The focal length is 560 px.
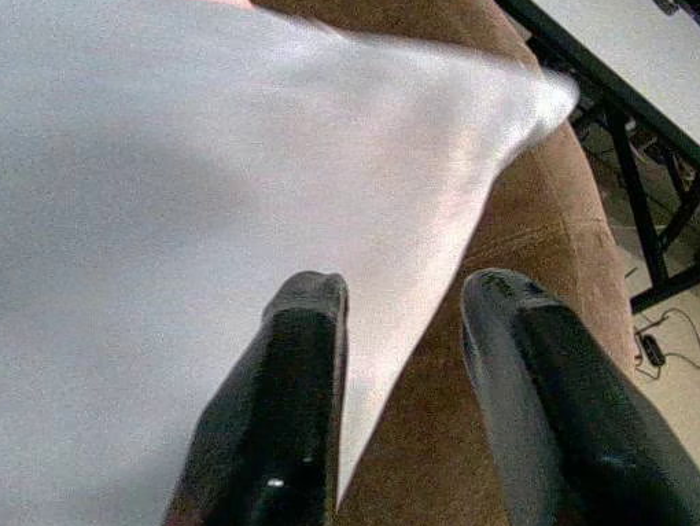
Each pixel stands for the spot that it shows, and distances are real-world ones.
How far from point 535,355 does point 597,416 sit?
0.43 inches

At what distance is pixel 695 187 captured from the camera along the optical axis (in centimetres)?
88.4

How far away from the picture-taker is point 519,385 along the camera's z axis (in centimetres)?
7.0

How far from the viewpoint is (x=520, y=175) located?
429 millimetres

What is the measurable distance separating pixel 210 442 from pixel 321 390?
0.043ft

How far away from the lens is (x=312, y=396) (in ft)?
0.208

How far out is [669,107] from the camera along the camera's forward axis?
2.318 feet

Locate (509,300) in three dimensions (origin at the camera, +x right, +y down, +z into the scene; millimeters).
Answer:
(24, 5, 83)

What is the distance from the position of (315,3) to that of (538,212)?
9.45 inches

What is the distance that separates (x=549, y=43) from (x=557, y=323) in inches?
24.23

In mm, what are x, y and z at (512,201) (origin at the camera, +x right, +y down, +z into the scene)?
(124, -47, 423)

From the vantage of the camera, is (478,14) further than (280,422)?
Yes

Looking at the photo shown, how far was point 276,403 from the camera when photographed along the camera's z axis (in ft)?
0.205

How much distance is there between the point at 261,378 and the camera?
2.59 inches

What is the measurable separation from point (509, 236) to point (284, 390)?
37.8cm

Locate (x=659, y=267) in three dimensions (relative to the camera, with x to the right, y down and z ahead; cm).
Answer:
(55.2, 0.7, 98.3)

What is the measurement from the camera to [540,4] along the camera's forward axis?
598 millimetres

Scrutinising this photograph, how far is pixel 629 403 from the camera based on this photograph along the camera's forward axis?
0.202 ft

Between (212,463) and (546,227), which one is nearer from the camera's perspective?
(212,463)
